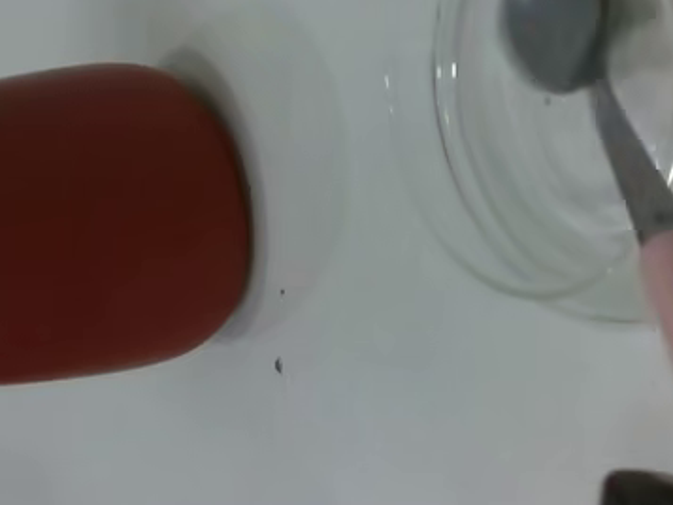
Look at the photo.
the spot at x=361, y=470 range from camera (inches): 12.1
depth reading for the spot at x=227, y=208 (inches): 12.7
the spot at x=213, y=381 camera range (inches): 14.8
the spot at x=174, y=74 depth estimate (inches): 14.1
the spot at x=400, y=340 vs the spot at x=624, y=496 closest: spot at x=624, y=496
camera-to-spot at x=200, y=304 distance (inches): 12.8
